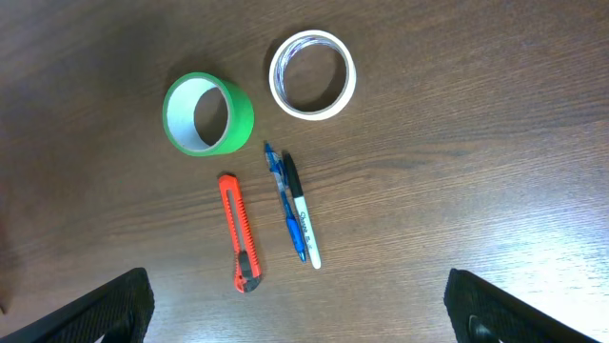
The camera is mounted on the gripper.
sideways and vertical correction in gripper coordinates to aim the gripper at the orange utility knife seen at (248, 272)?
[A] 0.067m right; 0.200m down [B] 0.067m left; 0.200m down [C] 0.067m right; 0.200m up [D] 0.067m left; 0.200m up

B

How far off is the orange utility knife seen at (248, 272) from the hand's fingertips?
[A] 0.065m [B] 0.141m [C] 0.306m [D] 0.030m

C

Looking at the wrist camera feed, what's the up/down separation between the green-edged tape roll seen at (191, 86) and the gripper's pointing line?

0.013m up

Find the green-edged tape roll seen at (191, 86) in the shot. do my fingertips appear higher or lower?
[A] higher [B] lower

B

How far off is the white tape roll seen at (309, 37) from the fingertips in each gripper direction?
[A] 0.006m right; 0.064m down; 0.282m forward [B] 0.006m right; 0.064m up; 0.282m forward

B

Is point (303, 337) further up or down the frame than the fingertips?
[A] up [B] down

B

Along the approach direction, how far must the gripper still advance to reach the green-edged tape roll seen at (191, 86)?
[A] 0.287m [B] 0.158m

A

